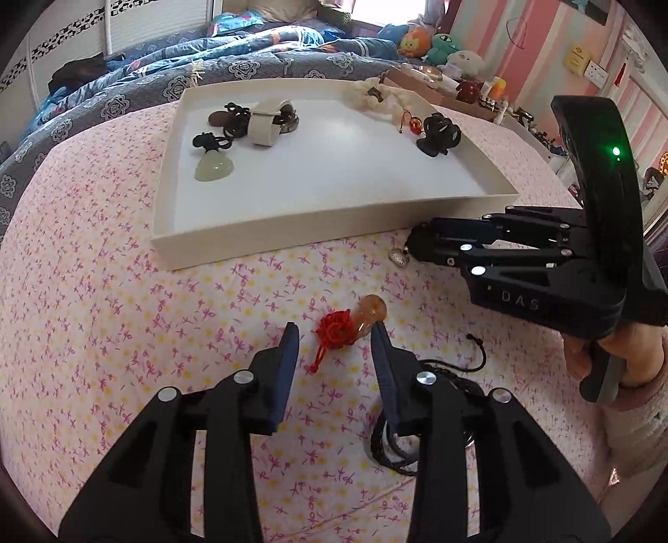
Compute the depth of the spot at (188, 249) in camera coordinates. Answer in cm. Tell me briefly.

The depth is 12.9cm.

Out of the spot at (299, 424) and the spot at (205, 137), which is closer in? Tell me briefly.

The spot at (299, 424), by the look of it.

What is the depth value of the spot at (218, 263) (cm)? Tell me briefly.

That's 15.0cm.

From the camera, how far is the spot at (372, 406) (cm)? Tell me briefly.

About 12.4cm from the camera.

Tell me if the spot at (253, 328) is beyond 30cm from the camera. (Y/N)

N

